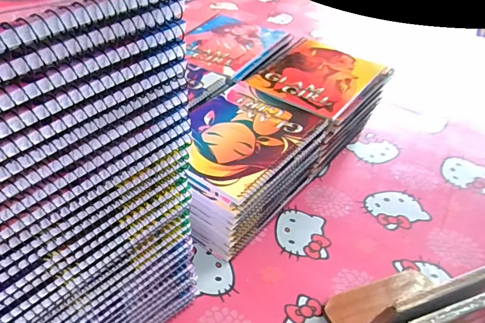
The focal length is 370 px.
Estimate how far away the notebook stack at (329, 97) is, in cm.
61.5
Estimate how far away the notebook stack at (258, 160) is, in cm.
51.8
